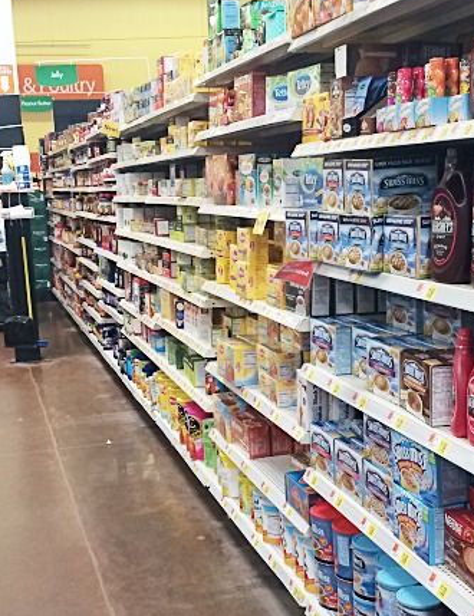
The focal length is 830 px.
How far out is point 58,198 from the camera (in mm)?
13360

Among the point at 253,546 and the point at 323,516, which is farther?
the point at 253,546

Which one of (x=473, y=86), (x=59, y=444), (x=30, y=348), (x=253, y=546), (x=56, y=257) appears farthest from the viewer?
(x=56, y=257)

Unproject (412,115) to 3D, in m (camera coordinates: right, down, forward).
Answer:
(0.49, -0.54, 2.28)

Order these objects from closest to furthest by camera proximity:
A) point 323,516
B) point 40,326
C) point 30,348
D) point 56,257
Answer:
point 323,516
point 30,348
point 40,326
point 56,257

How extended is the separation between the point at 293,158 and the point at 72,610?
217 cm

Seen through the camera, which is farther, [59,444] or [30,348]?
[30,348]

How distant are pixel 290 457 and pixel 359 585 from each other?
3.39 feet

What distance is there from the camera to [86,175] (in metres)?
10.5

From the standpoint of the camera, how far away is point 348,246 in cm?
273

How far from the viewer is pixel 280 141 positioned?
4.61 m

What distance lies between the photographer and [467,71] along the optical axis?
2.13 meters

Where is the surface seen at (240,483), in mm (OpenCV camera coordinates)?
(19, 876, 4236)

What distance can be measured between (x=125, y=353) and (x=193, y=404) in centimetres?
232

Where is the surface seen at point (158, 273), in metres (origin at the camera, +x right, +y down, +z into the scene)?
(-0.58, -0.26, 6.19)

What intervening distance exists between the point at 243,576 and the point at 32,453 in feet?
8.18

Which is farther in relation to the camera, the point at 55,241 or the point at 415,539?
the point at 55,241

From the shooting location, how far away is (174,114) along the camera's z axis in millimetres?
5597

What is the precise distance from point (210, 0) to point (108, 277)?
178 inches

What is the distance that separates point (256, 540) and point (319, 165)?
1839 millimetres

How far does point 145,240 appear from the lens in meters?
6.36

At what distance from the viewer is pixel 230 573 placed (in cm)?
397

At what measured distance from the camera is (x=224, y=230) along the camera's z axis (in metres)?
4.50
